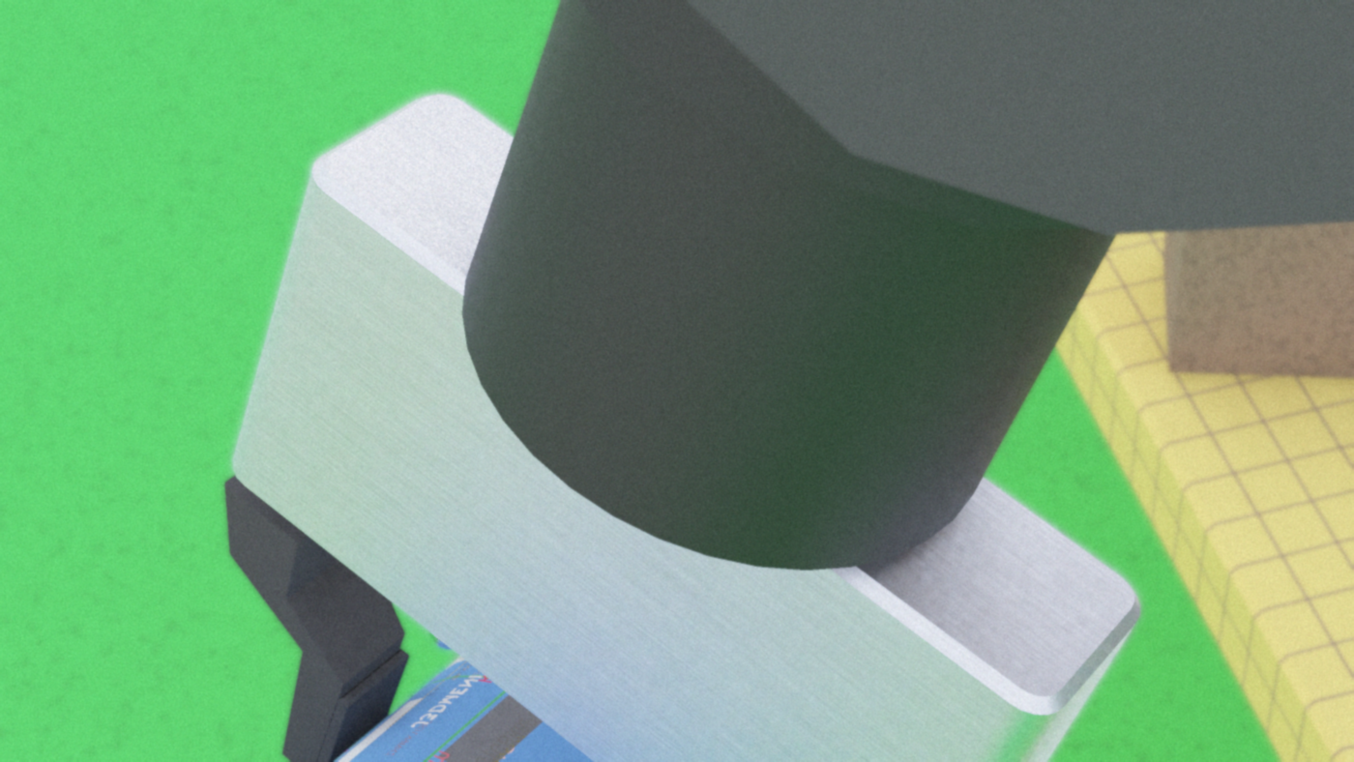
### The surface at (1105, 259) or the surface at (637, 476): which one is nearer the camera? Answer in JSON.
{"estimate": "surface at (637, 476)"}

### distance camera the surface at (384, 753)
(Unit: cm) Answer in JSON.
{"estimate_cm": 37.6}

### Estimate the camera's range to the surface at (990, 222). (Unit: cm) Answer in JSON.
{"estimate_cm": 25.2}

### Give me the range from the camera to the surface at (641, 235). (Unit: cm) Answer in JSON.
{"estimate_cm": 27.5}

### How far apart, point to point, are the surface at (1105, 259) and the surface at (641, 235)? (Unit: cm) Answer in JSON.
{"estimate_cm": 44.4}

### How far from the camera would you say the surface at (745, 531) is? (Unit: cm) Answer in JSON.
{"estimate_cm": 29.4}

